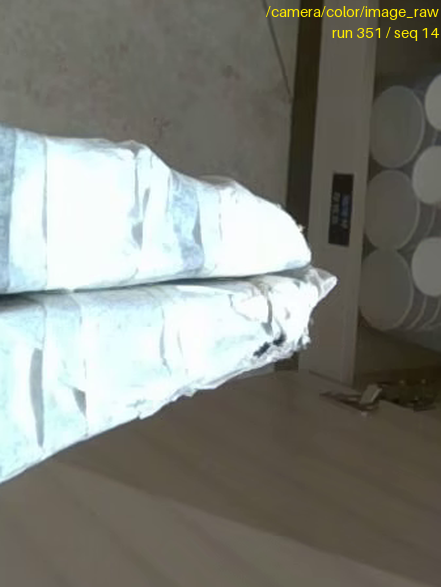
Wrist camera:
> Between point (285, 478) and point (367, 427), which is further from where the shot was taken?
Point (367, 427)
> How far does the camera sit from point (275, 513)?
53.3 centimeters
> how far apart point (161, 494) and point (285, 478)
8.6 centimeters
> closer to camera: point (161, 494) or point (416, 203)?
Point (161, 494)
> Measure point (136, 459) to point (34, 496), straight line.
8.0 centimeters
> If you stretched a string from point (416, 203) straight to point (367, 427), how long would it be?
23.2 centimeters
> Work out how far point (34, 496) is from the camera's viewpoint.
58.2 centimeters
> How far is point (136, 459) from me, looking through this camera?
62.9 centimeters
